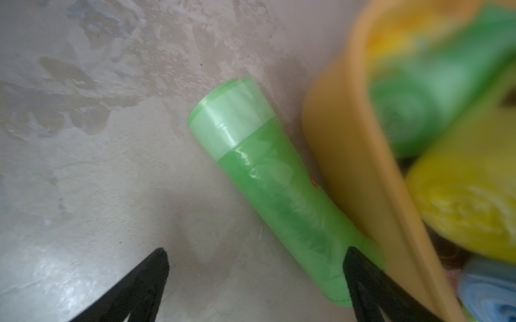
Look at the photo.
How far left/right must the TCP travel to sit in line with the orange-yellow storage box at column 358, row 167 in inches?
2.4 right
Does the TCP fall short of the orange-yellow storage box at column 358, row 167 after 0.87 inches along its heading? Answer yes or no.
yes
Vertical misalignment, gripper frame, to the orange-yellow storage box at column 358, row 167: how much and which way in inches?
1.4 up
